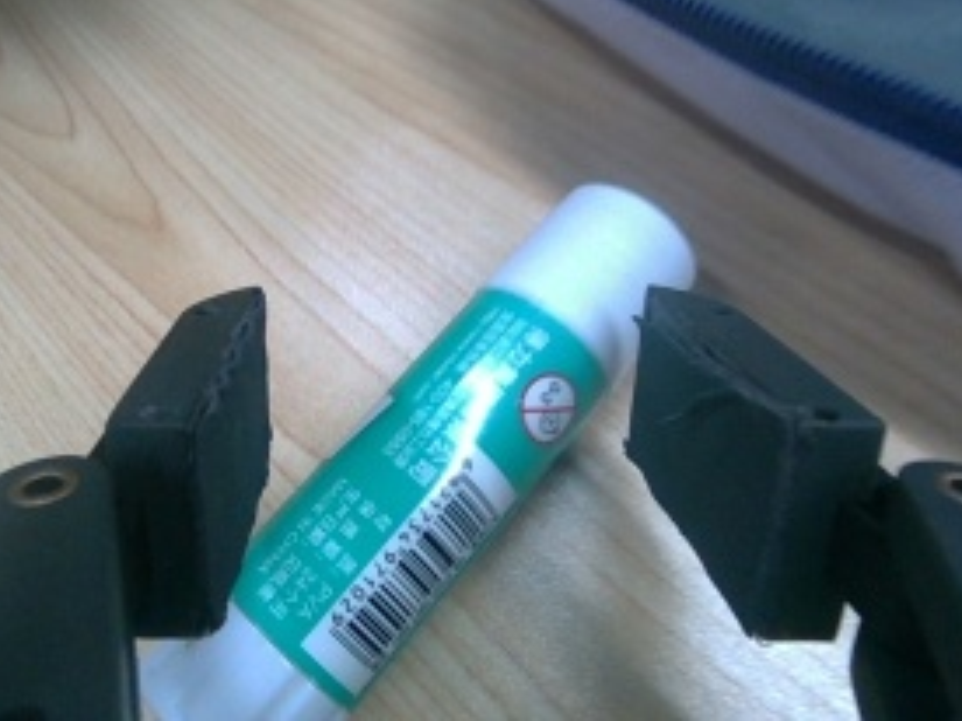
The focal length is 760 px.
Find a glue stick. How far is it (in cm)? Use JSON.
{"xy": [365, 547], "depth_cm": 10.3}
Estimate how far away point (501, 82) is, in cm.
17.1
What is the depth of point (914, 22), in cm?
15.5
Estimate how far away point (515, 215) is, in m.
0.151
